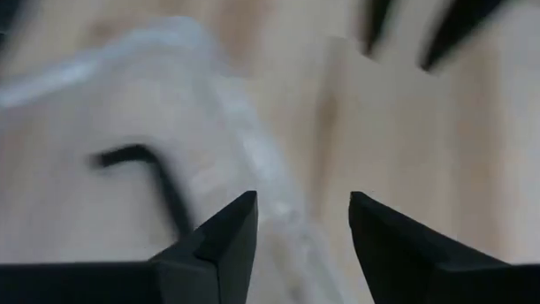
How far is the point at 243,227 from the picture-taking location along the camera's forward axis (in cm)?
8.0

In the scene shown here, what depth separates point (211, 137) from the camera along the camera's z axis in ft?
0.609

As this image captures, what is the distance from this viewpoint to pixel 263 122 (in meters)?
0.189

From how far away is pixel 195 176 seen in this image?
17.7 centimetres

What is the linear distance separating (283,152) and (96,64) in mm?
145

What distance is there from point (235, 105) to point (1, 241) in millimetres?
156

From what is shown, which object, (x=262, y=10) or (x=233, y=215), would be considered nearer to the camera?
(x=233, y=215)

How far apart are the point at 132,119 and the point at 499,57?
0.865 feet

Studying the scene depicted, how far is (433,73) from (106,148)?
0.227m

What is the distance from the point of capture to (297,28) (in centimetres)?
21.3

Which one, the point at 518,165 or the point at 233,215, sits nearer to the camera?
the point at 233,215

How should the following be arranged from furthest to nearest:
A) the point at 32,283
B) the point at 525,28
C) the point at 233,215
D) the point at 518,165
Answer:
1. the point at 525,28
2. the point at 518,165
3. the point at 233,215
4. the point at 32,283

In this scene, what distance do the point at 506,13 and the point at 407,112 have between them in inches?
4.89

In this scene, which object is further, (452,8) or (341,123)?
(341,123)

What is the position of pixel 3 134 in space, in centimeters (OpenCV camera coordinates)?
(-17.0, -1.1, 18.7)

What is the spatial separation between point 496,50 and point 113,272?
0.879ft

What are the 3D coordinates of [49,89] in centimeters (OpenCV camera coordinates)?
(-14.9, -4.2, 19.7)

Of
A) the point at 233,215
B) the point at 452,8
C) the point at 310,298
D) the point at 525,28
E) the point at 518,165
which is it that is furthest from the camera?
the point at 525,28

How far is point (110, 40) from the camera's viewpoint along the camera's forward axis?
0.687 feet

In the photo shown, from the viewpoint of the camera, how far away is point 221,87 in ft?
0.646

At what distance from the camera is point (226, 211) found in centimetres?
8.7

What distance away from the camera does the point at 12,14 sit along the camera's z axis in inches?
8.23

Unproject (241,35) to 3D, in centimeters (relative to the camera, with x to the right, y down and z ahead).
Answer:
(-2.1, -8.5, 21.1)
